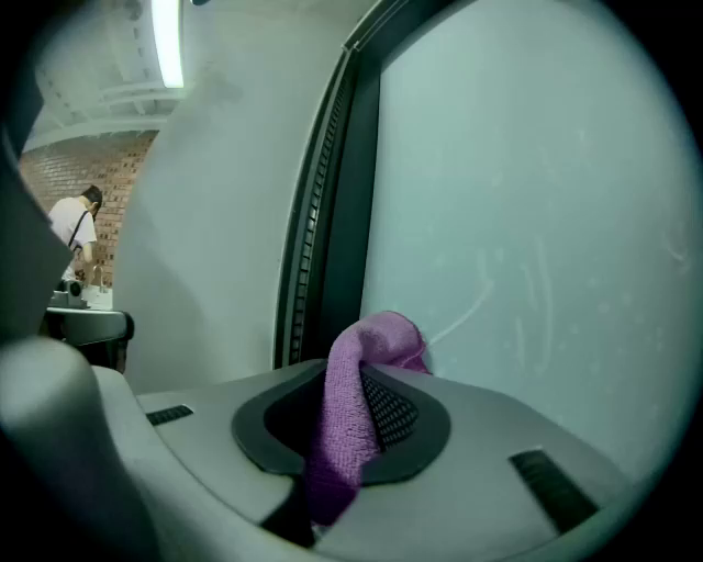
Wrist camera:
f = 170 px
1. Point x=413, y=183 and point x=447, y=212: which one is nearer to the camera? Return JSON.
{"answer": "point x=447, y=212"}
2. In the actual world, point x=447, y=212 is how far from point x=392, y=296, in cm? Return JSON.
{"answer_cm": 9.1}
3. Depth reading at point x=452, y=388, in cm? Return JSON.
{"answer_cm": 6.5}
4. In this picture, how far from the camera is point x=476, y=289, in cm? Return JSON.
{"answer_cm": 9.5}
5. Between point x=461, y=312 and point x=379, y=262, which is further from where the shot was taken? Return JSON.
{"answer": "point x=379, y=262"}
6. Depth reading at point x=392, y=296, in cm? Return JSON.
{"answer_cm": 16.0}
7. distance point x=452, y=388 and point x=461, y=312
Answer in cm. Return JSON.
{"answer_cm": 5.4}
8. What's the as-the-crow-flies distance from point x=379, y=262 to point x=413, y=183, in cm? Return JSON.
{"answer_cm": 9.1}
